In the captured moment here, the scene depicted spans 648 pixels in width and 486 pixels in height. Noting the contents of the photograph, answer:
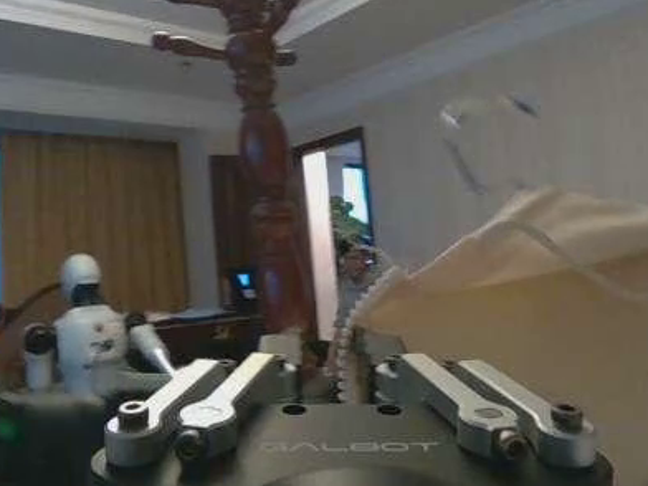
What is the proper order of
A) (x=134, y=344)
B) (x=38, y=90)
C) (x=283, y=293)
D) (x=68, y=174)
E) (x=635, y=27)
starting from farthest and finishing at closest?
(x=68, y=174), (x=38, y=90), (x=635, y=27), (x=134, y=344), (x=283, y=293)

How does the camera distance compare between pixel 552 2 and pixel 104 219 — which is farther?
pixel 104 219

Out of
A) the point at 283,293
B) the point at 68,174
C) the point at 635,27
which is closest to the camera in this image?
the point at 283,293

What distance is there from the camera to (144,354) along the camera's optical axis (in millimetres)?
2680

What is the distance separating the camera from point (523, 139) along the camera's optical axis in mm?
4009

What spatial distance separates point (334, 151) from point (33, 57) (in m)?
2.373

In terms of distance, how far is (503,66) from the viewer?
4.069 metres

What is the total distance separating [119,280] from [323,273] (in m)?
1.654

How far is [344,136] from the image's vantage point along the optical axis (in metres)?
5.103

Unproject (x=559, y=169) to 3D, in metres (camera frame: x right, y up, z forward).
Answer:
(1.386, 0.438, 3.851)

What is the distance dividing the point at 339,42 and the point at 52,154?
8.131 feet

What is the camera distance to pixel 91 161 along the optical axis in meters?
5.168

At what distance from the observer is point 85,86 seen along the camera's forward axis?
442.7 cm

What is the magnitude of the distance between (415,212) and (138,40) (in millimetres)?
2210

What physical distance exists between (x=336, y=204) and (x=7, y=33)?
2741mm

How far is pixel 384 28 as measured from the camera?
3983 millimetres

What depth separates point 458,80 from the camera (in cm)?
432.3

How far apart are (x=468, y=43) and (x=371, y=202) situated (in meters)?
1.375

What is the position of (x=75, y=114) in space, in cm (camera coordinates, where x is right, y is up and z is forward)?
(-173.2, 89.2, 437.3)

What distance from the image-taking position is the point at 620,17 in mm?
3540

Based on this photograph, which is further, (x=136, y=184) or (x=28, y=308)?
(x=136, y=184)

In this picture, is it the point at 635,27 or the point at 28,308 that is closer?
the point at 635,27

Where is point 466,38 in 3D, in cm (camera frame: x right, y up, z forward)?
(93.9, 134.6, 421.2)
